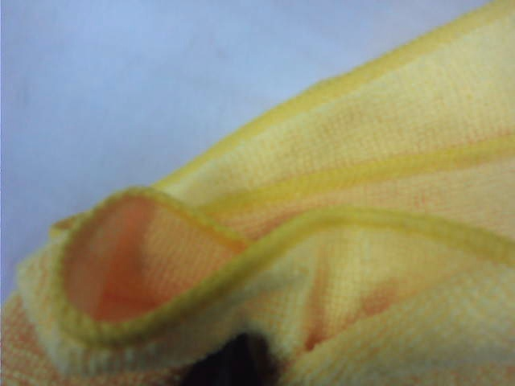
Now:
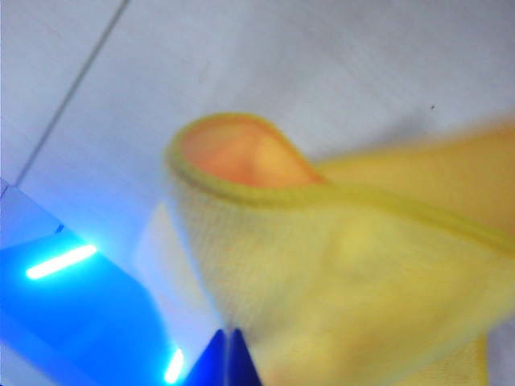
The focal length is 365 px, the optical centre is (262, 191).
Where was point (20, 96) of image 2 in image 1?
out of view
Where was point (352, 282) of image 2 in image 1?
out of view
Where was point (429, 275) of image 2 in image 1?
out of view
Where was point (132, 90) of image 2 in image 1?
out of view
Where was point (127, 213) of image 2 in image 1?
out of view
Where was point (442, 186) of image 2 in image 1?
out of view
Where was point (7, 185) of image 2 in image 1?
out of view
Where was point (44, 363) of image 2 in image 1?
out of view
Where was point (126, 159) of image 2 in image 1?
out of view
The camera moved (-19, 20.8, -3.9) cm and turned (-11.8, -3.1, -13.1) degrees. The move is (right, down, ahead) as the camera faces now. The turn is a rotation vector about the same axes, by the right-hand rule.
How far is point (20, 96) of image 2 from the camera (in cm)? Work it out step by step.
In image 1: out of view, so can't triangulate
Depth ≈ 21.7 cm
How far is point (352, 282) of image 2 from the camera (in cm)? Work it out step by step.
In image 1: out of view, so can't triangulate
Depth ≈ 19.6 cm
